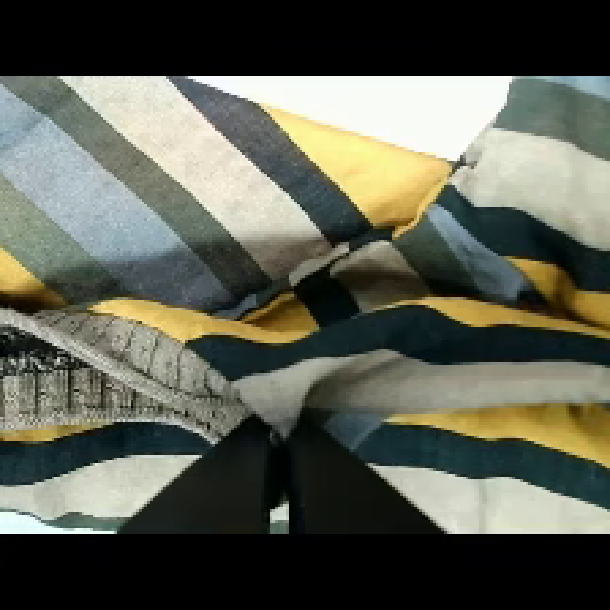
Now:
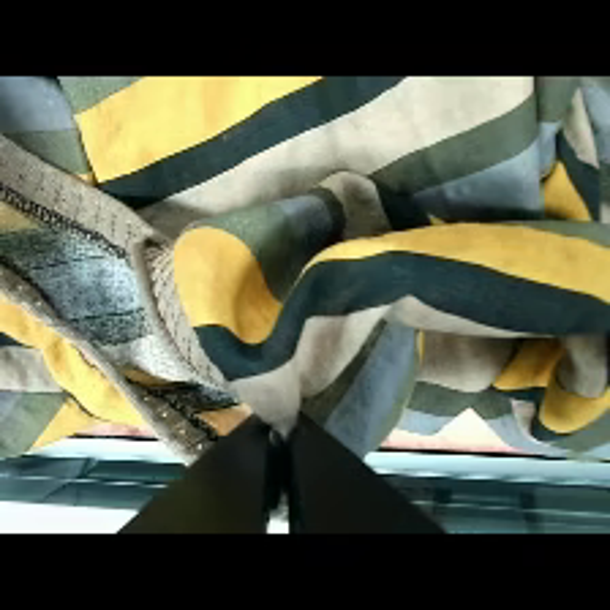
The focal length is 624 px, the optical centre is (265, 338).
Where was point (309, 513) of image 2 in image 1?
on the gripper
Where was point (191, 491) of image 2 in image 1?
on the gripper
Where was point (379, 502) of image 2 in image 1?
on the gripper
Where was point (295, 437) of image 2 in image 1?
on the gripper
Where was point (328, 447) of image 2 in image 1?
on the gripper
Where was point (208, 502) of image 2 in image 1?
on the gripper
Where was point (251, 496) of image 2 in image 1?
on the gripper
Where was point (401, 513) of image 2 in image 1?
on the gripper
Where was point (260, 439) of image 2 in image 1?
on the gripper
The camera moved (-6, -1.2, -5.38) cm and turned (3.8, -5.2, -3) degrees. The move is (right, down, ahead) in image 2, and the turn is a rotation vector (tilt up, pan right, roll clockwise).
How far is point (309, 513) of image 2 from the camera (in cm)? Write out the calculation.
Match in image 1: it moves with the camera, so can't triangulate
Estimated depth ≈ 10.8 cm
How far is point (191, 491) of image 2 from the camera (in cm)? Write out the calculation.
Match in image 1: it moves with the camera, so can't triangulate
Estimated depth ≈ 11.1 cm
